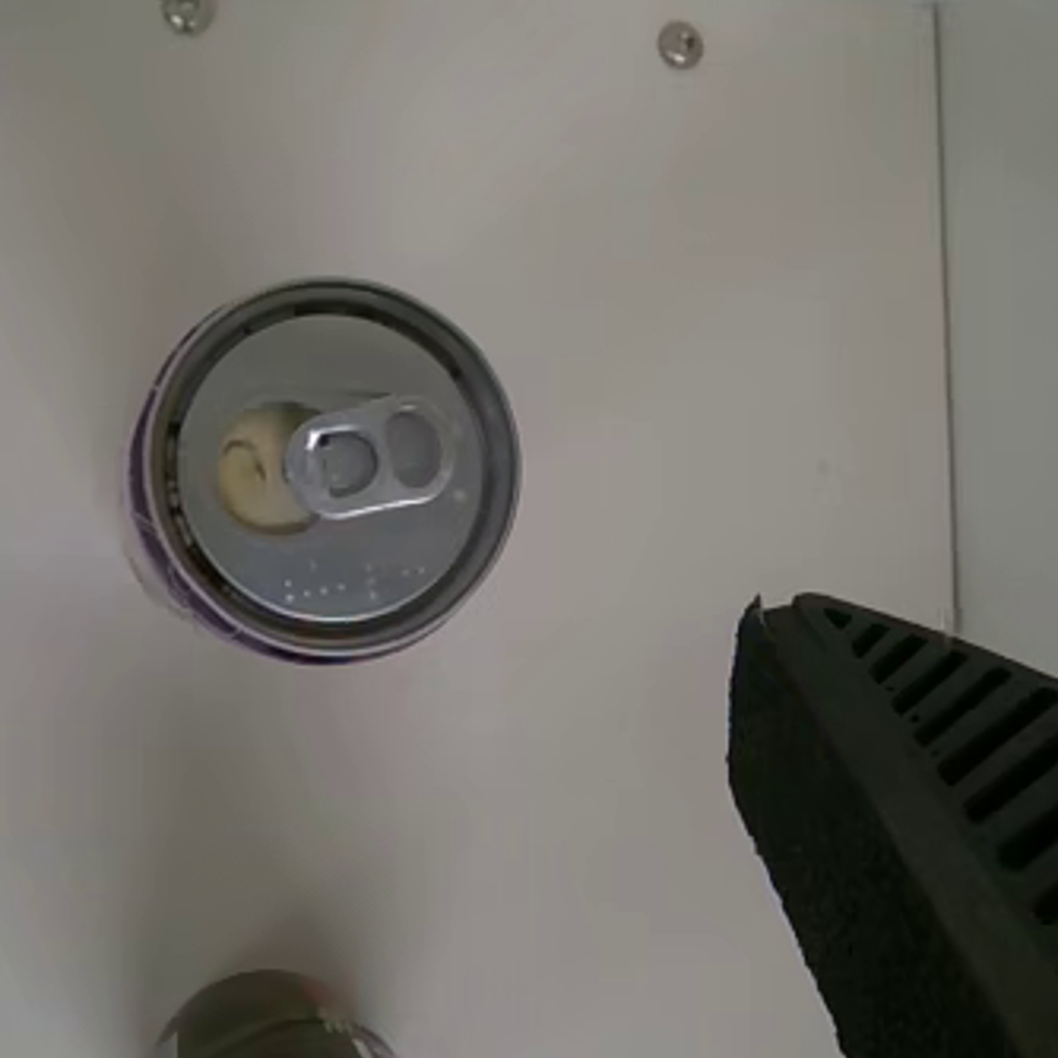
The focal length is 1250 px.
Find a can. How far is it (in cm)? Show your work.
Location: (321, 479)
Edges: (238, 644), (411, 298)
Size in pixels = √((411 - 238)² + (644 - 298)²) = 387 px
True size ≈ 5.6 cm
Distance from the camera = focal length · true size / size in pixels = 1250 · 5.6 / 387 = 18.1 cm
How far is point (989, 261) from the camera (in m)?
0.36
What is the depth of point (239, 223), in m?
0.33
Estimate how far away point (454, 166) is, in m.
0.34
